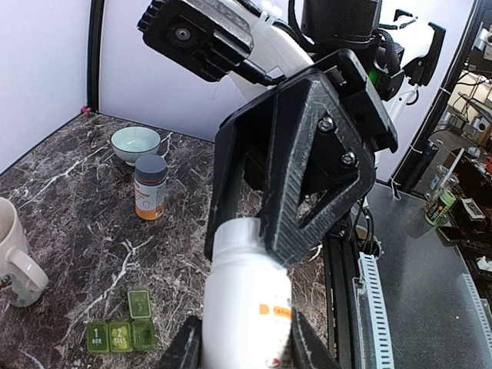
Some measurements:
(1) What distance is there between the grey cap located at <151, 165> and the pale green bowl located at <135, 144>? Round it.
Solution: 0.21 m
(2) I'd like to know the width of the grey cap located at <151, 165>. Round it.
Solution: 0.05 m
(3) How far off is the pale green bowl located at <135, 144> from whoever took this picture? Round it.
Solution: 0.57 m
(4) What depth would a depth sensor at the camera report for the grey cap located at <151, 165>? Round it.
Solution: 0.40 m
